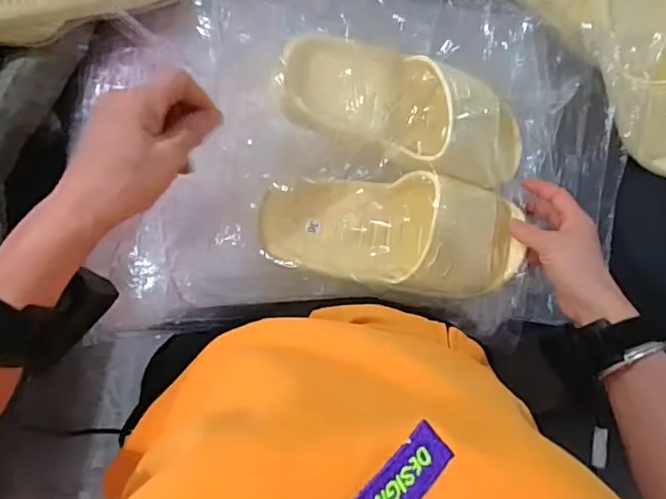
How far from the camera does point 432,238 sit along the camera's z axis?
0.427 m

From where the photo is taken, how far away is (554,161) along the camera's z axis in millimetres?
527

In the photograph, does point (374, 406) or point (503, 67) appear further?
point (503, 67)

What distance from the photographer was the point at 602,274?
42.4 cm

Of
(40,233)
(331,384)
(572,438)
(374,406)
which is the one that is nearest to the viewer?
(374,406)

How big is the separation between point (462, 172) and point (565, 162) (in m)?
0.157

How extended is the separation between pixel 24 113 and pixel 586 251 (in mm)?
497

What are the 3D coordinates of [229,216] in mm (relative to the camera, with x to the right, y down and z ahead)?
(-92, -32, 492)

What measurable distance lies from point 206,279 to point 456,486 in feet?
1.171

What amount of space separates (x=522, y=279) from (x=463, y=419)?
304 mm

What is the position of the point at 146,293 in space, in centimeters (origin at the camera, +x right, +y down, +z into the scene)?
(-16.6, 3.7, 50.0)

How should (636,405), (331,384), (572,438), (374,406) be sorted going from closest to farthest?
(374,406)
(331,384)
(636,405)
(572,438)

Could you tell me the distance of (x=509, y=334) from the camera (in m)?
0.477

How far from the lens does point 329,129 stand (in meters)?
0.444

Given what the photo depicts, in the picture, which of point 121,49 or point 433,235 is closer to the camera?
point 433,235

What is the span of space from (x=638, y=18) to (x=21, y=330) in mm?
569

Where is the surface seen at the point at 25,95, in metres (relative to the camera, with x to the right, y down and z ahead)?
(-0.265, -0.136, 0.471)

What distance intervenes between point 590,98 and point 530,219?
5.49 inches

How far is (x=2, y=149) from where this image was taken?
1.546ft

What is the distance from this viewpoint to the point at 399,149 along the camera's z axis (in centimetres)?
43.5

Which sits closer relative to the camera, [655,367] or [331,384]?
[331,384]

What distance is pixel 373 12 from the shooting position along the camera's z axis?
19.14 inches

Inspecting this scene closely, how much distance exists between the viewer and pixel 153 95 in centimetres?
32.3
